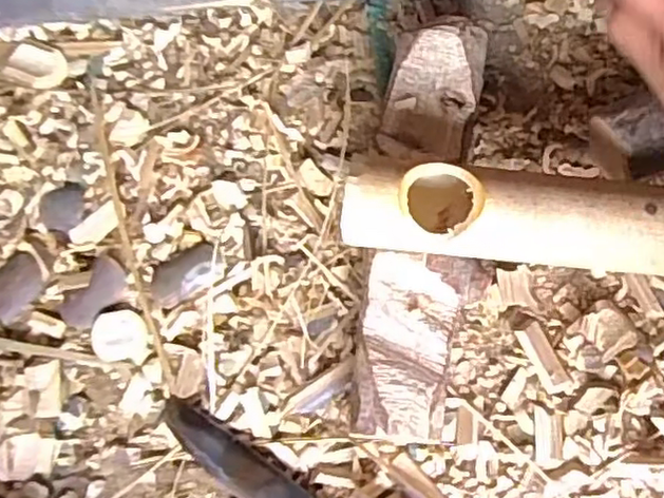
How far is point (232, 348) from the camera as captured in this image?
0.577 m

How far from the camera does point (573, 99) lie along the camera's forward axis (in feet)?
1.855

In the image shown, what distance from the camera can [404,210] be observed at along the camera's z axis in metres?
0.472

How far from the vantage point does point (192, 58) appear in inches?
24.76

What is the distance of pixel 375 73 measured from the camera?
603mm

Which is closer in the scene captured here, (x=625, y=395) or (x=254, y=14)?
(x=625, y=395)

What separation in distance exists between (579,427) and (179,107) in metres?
0.424

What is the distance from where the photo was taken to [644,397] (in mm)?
509

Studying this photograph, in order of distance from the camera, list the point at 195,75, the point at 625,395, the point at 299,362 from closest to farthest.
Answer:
the point at 625,395, the point at 299,362, the point at 195,75

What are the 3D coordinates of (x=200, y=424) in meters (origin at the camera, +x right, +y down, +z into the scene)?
(-0.099, 0.136, 0.566)

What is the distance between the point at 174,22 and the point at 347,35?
155 millimetres

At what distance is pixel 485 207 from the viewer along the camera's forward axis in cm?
46.2

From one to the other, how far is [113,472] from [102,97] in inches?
12.29

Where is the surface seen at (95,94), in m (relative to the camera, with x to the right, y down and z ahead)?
(-0.202, -0.136, 0.635)

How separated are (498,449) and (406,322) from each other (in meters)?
0.123

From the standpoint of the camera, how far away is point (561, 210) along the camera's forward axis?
0.454 metres

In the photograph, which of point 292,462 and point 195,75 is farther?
point 195,75

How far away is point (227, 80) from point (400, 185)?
0.738ft

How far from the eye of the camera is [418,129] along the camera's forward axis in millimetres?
540

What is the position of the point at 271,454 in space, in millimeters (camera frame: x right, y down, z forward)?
(-43, 159, 558)

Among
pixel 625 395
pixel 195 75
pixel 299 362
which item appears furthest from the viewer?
pixel 195 75

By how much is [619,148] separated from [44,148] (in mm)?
479
